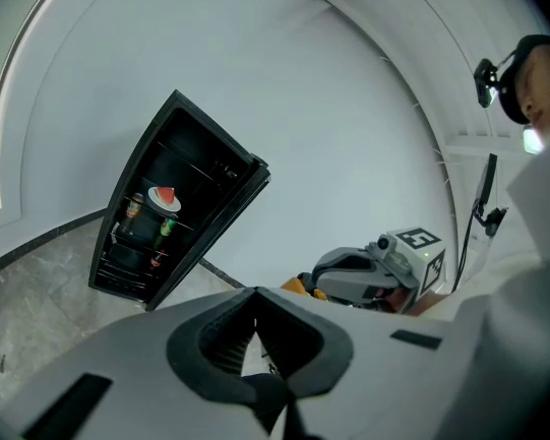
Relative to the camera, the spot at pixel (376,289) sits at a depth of 15.2 centimetres.
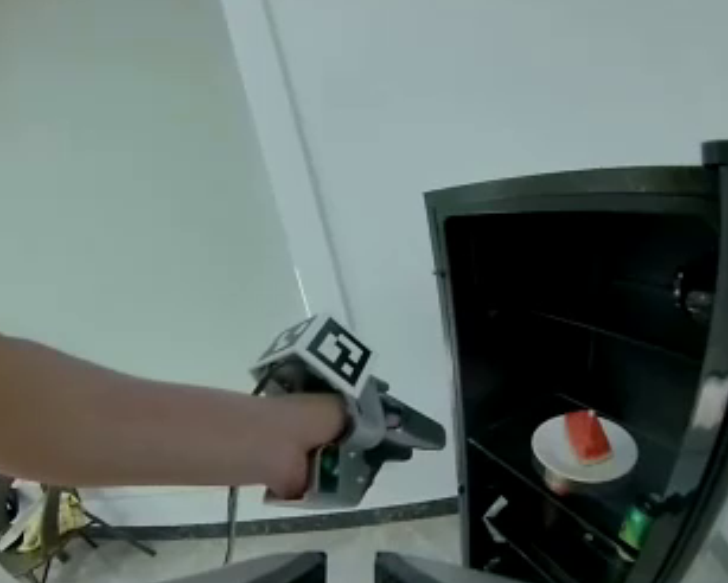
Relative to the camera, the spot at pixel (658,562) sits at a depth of 19.2 centimetres.
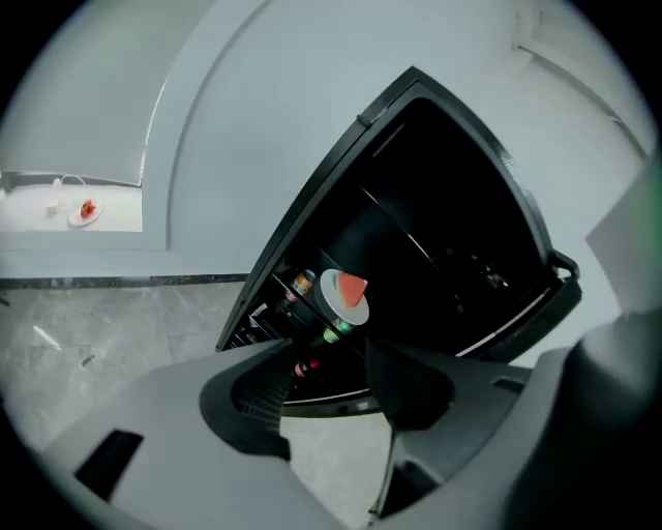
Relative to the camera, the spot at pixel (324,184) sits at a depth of 18.9 centimetres.
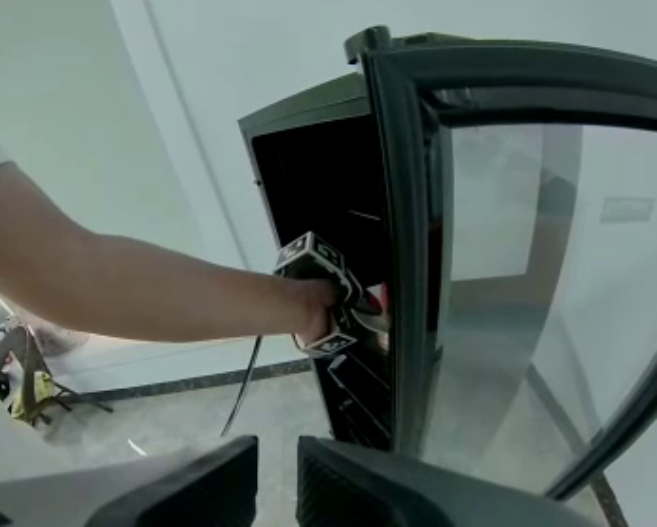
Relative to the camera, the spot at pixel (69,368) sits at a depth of 113.1 centimetres.
